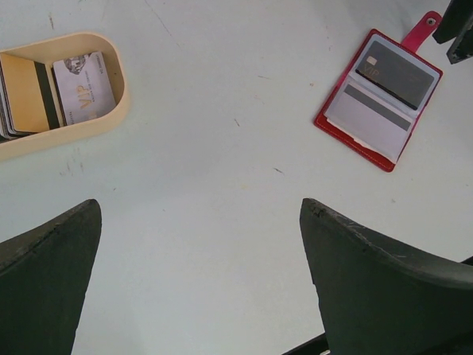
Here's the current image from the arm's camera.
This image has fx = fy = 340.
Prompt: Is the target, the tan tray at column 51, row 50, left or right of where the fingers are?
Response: left

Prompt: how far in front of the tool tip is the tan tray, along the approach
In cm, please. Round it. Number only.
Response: 24

